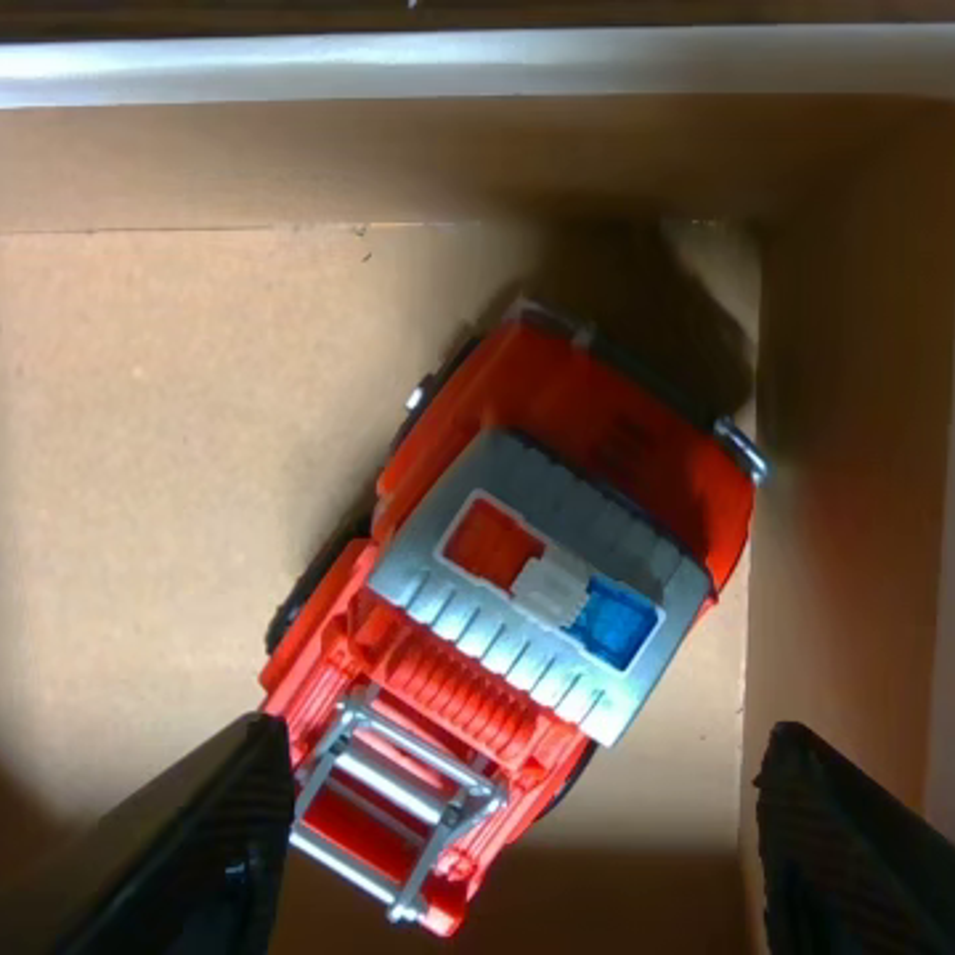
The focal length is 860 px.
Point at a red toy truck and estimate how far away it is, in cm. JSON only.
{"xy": [478, 632], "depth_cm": 11.1}
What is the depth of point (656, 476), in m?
0.125
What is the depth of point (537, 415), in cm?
12.6
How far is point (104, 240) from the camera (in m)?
0.179
